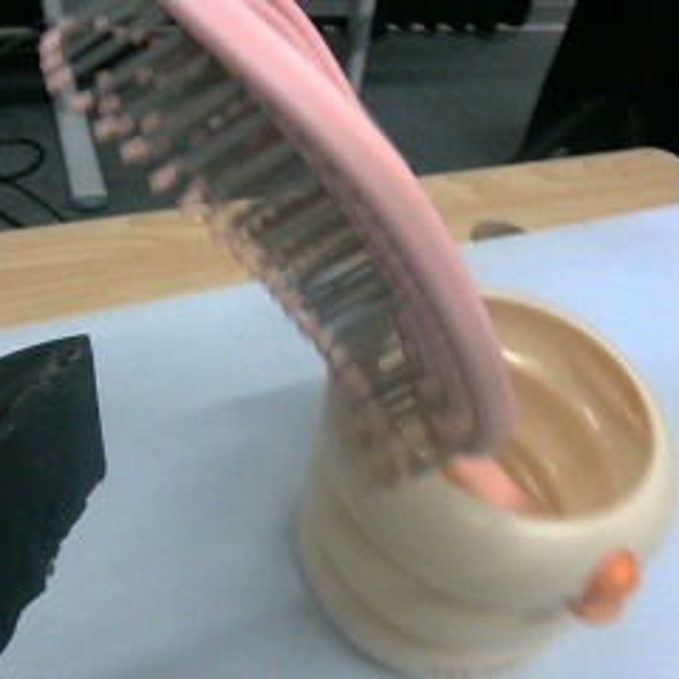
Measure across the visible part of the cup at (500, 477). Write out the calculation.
Real size ≈ 12.3 cm
Edges: (318, 596), (643, 385)
Size in pixels = √((643 - 318)² + (596 - 385)²) = 387 px
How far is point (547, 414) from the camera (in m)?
0.21
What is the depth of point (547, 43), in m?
2.34
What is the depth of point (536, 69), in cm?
215.5
